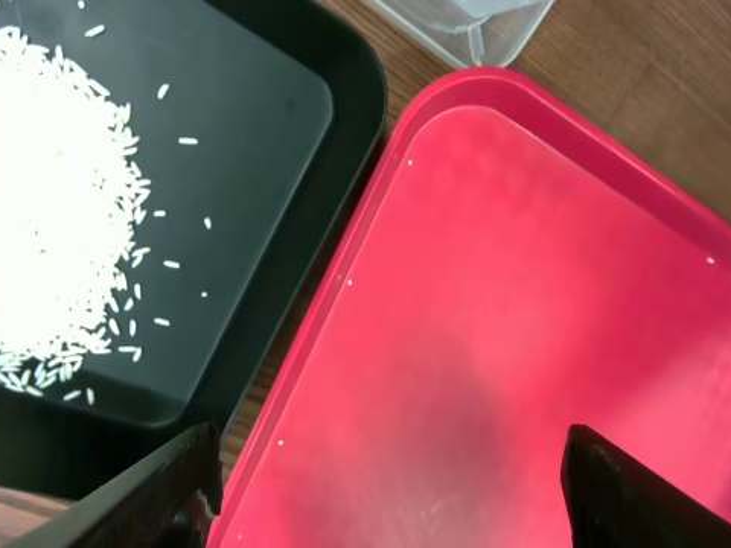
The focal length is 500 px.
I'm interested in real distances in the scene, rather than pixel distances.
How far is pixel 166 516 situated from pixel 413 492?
212 millimetres

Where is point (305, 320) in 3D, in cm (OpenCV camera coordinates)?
(-2.5, 1.9, 20.9)

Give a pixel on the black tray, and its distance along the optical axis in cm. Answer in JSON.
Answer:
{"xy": [273, 139], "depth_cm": 20.0}

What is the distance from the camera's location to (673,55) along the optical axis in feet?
0.808

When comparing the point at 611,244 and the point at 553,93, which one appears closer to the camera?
the point at 553,93

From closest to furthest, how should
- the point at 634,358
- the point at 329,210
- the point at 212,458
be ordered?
the point at 212,458, the point at 329,210, the point at 634,358

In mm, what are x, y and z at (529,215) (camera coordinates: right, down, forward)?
(82, -29, 242)

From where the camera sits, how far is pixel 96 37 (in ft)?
0.579

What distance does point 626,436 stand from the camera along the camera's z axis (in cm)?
30.0

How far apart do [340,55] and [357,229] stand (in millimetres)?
66

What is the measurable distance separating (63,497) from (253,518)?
3.75 inches

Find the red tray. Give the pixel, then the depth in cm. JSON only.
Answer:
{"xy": [562, 306], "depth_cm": 26.2}

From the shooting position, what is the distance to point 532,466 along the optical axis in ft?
0.932

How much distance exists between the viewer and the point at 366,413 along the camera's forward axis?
244 millimetres

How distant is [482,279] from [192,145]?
0.471 feet

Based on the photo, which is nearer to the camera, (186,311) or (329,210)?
(329,210)

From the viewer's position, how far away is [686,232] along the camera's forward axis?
271 mm

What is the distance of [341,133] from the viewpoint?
7.81 inches

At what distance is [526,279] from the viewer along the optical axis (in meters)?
0.251
